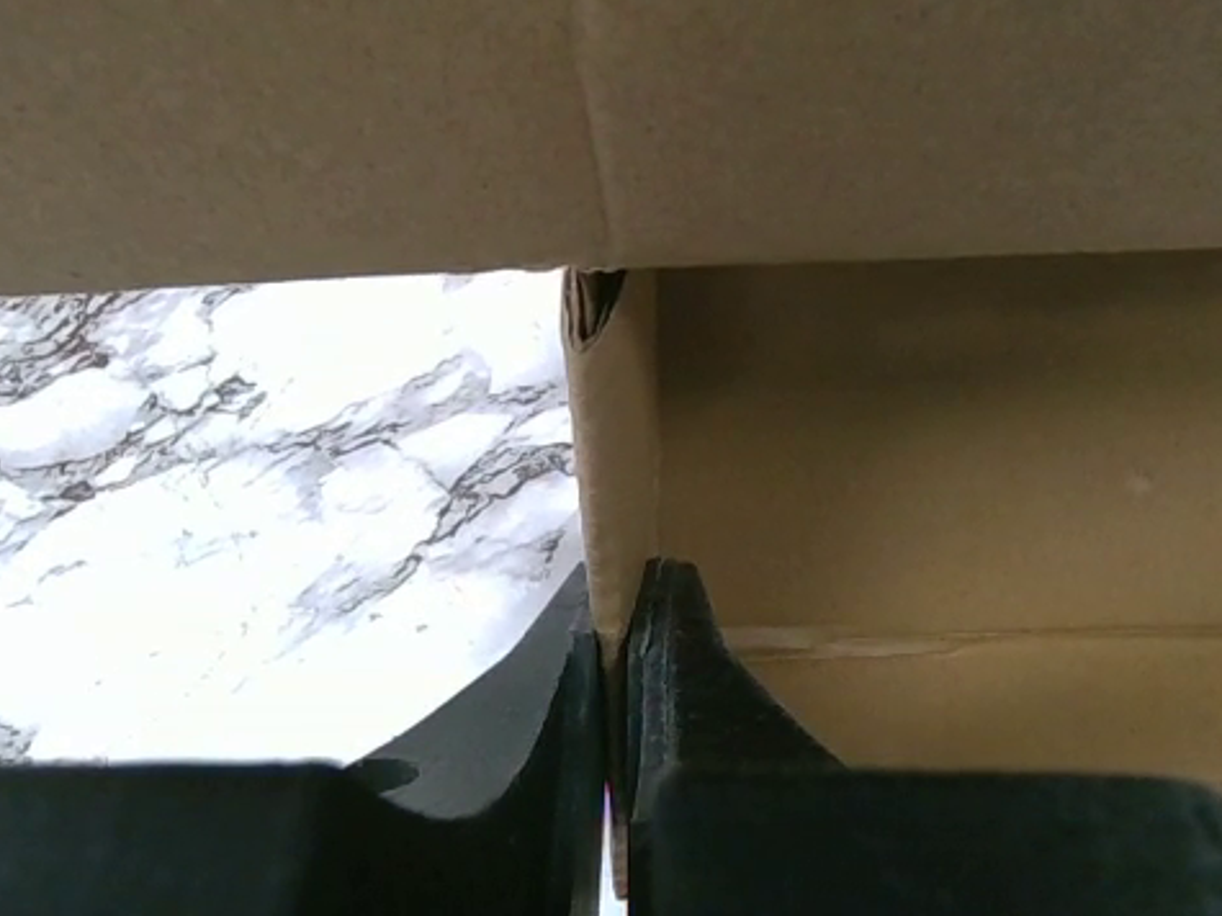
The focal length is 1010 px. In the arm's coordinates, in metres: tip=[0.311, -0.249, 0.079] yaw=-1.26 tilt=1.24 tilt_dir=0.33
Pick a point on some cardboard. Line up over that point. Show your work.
Cardboard: pixel (153, 55)
Spot straight below the gripper: (632, 586)
Gap right in the image ≈ -0.019 m
Gap up in the image ≈ 0.010 m
Image right, in the arm's axes = (cos(yaw), sin(yaw)) = (cos(-1.26), sin(-1.26)) = (0.306, -0.952)
Image up, in the arm's axes = (-sin(yaw), cos(yaw)) = (0.952, 0.306)
Move = gap right × image right + gap up × image up = -0.019 × (0.306, -0.952) + 0.010 × (0.952, 0.306) = (0.004, 0.021) m
Goal = tip + move = (0.311, -0.249) + (0.004, 0.021) = (0.315, -0.228) m
Distance to move = √(0.004² + 0.021²) = 0.021 m
Lined up to begin with (within 0.02 m)? 0.021 ≥ 0.02, so no
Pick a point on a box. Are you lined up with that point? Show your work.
Box: pixel (1012, 196)
Spot straight below the gripper: (632, 586)
Gap right in the image ≈ 0.037 m
Gap up in the image ≈ 0.007 m
Image right, in the arm's axes = (cos(yaw), sin(yaw)) = (cos(-1.26), sin(-1.26)) = (0.306, -0.952)
Image up, in the arm's axes = (-sin(yaw), cos(yaw)) = (0.952, 0.306)
Move = gap right × image right + gap up × image up = 0.037 × (0.306, -0.952) + 0.007 × (0.952, 0.306) = (0.018, -0.033) m
Goal = tip + move = (0.311, -0.249) + (0.018, -0.033) = (0.329, -0.282) m
Distance to move = √(0.018² + (-0.033)²) = 0.038 m
Lined up (within 0.02 m)? 0.038 ≥ 0.02, so no
